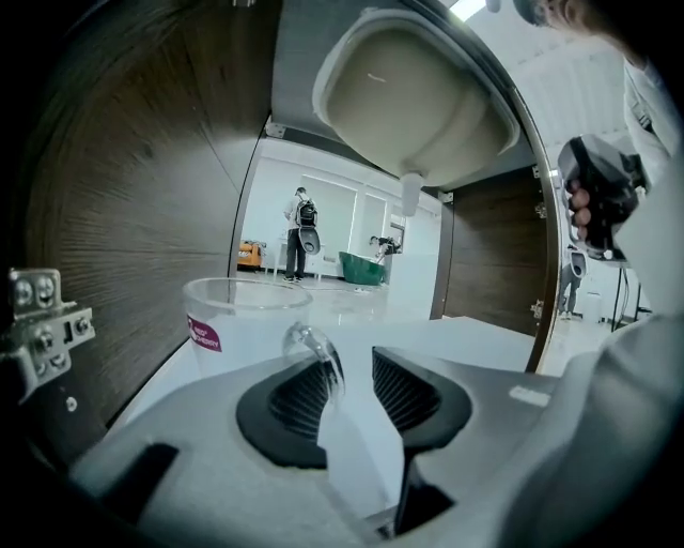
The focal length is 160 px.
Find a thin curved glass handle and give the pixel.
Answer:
[317, 354]

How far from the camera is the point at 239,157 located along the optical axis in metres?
0.248

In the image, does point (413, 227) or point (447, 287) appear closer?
point (447, 287)

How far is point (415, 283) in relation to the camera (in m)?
1.561

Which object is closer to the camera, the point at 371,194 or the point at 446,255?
the point at 446,255

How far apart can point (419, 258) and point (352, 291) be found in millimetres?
1251

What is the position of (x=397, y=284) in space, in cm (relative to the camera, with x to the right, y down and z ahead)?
(59.7, 13.0, 182.4)

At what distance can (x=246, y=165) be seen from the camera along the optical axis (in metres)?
0.296

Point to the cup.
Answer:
[241, 316]

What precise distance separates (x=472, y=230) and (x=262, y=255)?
137.84 inches

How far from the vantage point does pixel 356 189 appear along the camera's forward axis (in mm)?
4402

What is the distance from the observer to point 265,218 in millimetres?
3542

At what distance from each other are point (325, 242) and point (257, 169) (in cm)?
257.4

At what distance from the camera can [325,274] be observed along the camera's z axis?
4.152 metres

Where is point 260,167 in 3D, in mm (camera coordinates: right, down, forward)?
(-2119, -2620, 3315)

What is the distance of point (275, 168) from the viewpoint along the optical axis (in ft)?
11.377

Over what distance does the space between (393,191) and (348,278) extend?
3.054m

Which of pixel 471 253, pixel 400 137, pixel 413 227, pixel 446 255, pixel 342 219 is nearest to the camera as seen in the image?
pixel 400 137

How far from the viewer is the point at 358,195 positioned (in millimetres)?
4446
